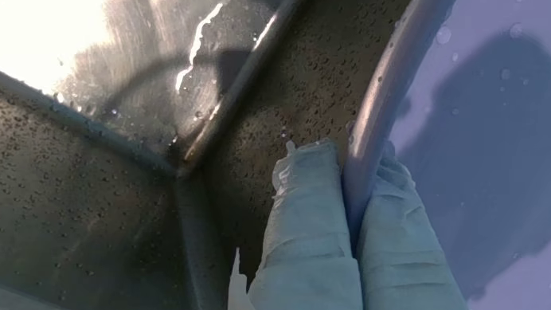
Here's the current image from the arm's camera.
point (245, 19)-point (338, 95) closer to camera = Point (338, 95).
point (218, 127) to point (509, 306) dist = 267 millimeters.
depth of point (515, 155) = 169 millimeters.
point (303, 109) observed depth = 293 millimeters.
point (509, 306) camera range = 197 millimeters.
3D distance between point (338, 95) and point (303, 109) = 36 millimeters.
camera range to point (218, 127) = 410 millimeters.
